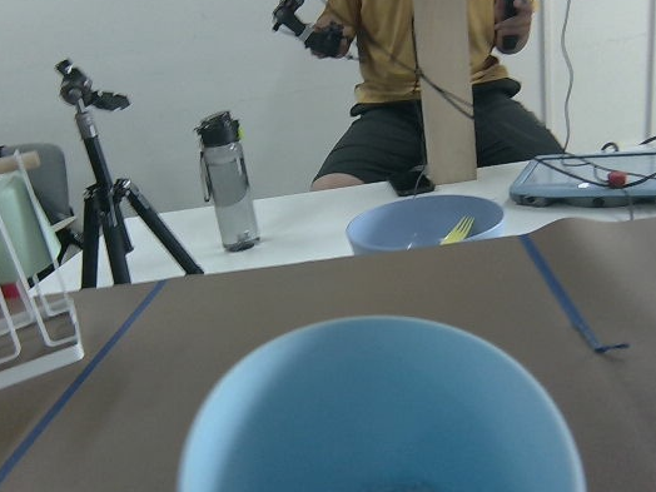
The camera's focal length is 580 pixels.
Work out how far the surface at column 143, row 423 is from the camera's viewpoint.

41.3 cm

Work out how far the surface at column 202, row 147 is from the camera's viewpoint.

96.7 cm

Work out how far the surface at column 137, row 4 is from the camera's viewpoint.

231.5 cm

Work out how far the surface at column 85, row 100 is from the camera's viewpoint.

77.6 cm

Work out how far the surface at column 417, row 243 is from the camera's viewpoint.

78.4 cm

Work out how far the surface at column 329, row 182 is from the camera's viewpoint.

135.1 cm

